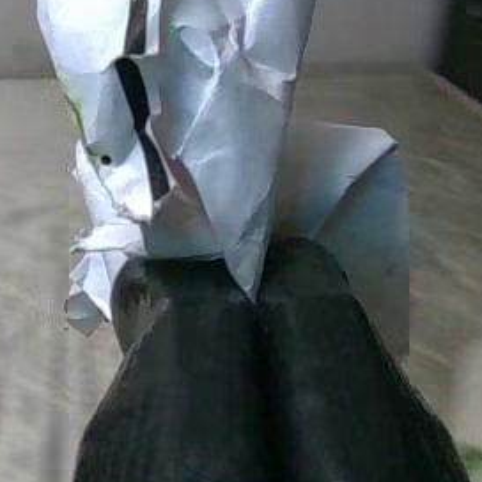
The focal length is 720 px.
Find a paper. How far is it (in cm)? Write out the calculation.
Pixel: (176, 4)
Opposite edges: (67, 99), (295, 76)
Size in the image = √((295 - 67)² + (99 - 76)²) = 229 px
Real size ≈ 2.8 cm
Distance = focal length · real size / size in the image = 720 · 2.8 / 229 = 8.8 cm
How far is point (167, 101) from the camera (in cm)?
8.1
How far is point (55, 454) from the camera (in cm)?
60.9
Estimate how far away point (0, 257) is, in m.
0.86
